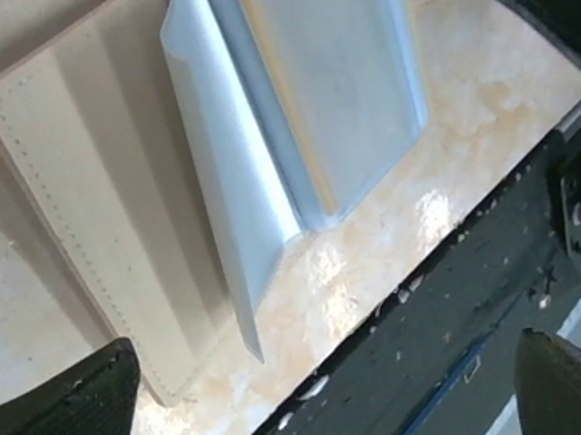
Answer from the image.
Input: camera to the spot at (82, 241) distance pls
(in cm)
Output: approximately 19.2 centimeters
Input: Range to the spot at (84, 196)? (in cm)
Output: approximately 19.0 centimeters
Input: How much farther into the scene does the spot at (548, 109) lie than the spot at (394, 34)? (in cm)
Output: approximately 11.4 centimeters
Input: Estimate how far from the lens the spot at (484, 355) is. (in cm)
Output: approximately 35.4 centimeters
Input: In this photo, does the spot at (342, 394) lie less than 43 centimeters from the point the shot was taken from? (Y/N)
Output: Y
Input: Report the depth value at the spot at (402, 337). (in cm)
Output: approximately 30.6 centimeters
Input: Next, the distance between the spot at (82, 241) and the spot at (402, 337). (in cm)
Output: approximately 16.0 centimeters
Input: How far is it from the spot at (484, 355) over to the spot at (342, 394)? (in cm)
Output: approximately 10.5 centimeters
